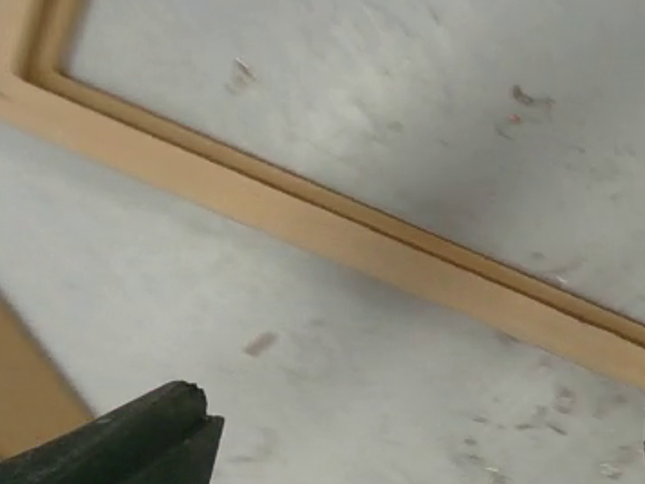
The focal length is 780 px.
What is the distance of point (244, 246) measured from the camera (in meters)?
0.283

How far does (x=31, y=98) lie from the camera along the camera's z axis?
28.4cm

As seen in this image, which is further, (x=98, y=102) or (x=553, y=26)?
(x=98, y=102)

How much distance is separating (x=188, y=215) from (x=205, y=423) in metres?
0.146

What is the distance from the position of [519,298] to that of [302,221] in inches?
3.18

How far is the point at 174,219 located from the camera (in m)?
0.285

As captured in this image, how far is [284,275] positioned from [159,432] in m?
0.158

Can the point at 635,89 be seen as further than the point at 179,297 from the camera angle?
No

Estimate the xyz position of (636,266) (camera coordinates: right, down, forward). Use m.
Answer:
(0.112, 0.008, 0.265)

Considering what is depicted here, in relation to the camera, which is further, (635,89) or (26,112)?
(26,112)

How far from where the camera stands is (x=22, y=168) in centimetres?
28.9

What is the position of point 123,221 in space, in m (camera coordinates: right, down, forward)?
(-0.067, -0.006, 0.287)

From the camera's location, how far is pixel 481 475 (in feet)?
0.929

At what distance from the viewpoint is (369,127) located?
272 millimetres

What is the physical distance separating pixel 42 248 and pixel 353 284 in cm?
10.9

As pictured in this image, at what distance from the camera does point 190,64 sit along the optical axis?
0.277m

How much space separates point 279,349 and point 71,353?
75mm

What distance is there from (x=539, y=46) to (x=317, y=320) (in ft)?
0.400

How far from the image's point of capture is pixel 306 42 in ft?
0.889

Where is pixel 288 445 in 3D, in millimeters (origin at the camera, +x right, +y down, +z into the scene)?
(-12, 76, 291)

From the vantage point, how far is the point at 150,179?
0.282 metres
